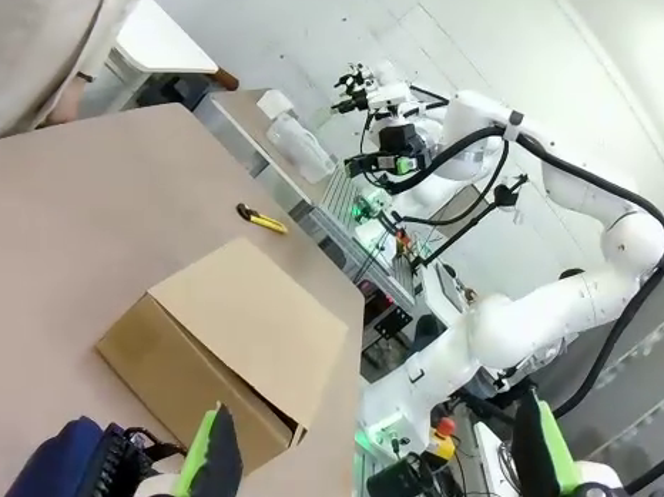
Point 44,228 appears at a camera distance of 48.1 centimetres.
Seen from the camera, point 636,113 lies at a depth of 309.3 centimetres.
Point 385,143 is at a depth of 90.3 centimetres.
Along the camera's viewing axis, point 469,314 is 98.6 centimetres out.
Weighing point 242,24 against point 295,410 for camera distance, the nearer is point 295,410.
